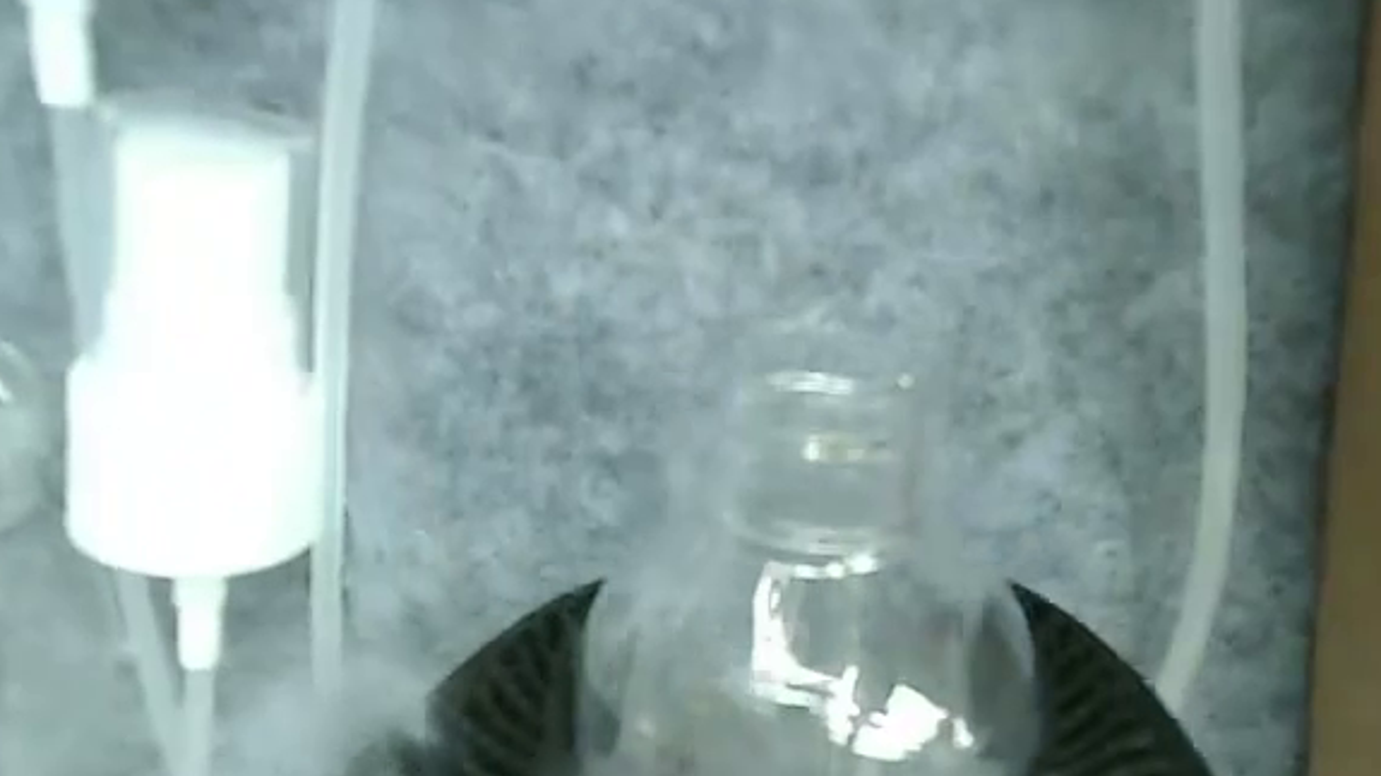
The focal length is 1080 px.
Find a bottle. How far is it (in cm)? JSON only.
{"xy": [810, 705], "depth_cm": 10.5}
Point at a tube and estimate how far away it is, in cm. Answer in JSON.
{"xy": [1221, 51], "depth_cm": 10.2}
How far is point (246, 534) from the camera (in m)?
0.11
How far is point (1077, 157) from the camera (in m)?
0.11
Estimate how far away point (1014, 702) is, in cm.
10.4
